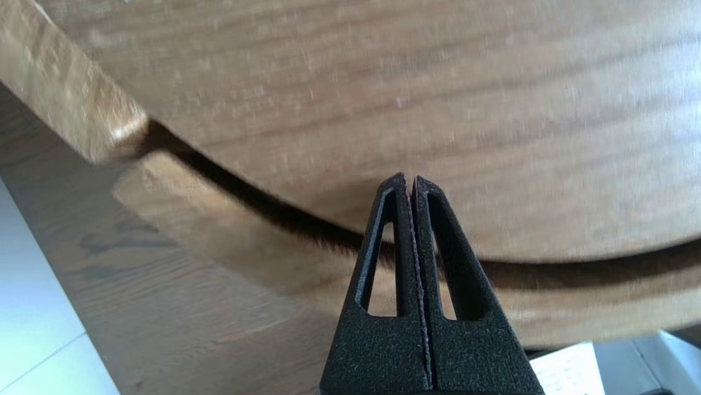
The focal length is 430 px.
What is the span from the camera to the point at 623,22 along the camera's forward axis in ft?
0.432

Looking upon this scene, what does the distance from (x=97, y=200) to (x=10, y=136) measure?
16.1 cm

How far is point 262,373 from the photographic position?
2.576 ft

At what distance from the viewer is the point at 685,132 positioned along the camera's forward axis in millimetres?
137

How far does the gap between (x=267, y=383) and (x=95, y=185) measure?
0.460 meters

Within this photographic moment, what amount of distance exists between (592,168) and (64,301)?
0.866 metres

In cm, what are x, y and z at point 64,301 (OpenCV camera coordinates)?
(-49.5, 18.2, 75.1)

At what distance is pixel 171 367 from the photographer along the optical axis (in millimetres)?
771

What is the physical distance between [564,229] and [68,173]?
0.781m

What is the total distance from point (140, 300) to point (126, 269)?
6.0 cm

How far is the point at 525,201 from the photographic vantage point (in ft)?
0.469

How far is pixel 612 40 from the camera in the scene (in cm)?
13.1

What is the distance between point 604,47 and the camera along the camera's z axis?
0.425 ft

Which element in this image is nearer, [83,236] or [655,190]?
[655,190]

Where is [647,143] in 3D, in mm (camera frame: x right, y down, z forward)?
(102, -19, 138)

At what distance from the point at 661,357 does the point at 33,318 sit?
0.877 metres

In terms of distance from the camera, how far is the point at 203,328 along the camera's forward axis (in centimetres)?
76.3

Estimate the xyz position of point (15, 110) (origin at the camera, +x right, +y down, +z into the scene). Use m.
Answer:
(-0.526, -0.137, 0.691)

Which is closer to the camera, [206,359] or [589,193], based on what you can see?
[589,193]

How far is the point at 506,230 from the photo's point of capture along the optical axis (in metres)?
0.143

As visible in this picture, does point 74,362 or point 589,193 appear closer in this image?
point 589,193
